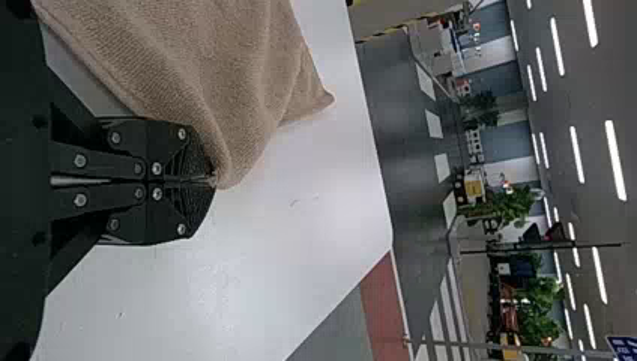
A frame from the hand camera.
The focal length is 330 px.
Operator: camera to the point at (589, 200) longer than camera to the point at (621, 239)? Return a boolean.
Robot: true
Operator: Identify whichever of the point at (421, 158) and the point at (418, 319) lies farther from the camera. Use a full sentence.
Robot: Comparing the point at (418, 319) and the point at (421, 158), the more distant object is the point at (421, 158).
Operator: Need depth of the point at (409, 266) from the camera. Use a full sentence.
Robot: The z-distance from the camera to the point at (409, 266) is 12.0 feet.
Operator: Tell me the distance from the viewpoint to the point at (592, 69). Use a full sentence.
Robot: In this image, the depth of the point at (592, 69) is roughly 17.3 feet.
Operator: In the actual world, the point at (621, 239) is how far from the point at (409, 266)? Reply in plain English.
Robot: Straight-line distance, the point at (621, 239) to the point at (409, 266): 14.4 feet.
Operator: The point at (464, 194) — depth? Use a full sentence.
Robot: The camera is separated from the point at (464, 194) by 27.8 feet.
Operator: How far is the point at (464, 194) located from the point at (418, 319)? Use a full sentence.
Robot: The 3D distance between the point at (464, 194) and the point at (418, 319) comes to 18.5 feet.
